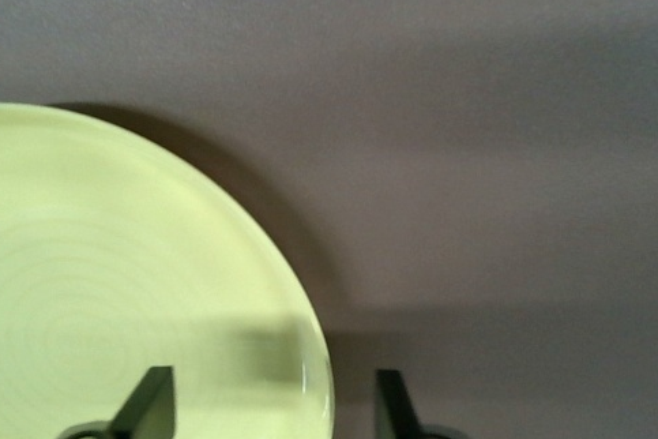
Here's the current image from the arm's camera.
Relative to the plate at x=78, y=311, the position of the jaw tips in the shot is lower.
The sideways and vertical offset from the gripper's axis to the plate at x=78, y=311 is 2.7 in to the left and 0.9 in up.
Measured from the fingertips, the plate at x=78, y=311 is 2.9 in away.
